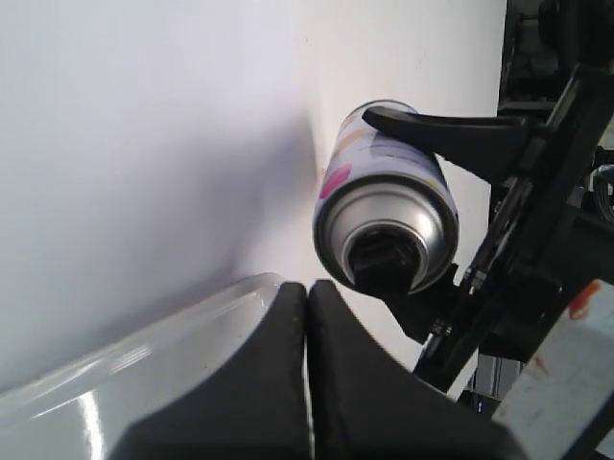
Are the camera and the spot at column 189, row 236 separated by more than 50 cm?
No.

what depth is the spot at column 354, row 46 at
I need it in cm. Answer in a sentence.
The z-distance from the camera to the spot at column 354, row 46 is 35.9 cm.

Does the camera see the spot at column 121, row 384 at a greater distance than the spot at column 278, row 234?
No.

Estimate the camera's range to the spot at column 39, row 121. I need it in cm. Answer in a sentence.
The z-distance from the camera to the spot at column 39, row 121 is 17.6 cm.

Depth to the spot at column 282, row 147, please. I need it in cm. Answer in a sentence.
The range from the camera to the spot at column 282, row 147 is 29.9 cm.

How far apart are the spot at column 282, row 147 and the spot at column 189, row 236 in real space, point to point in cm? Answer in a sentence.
The actual distance between the spot at column 282, row 147 and the spot at column 189, row 236 is close to 8.9 cm.

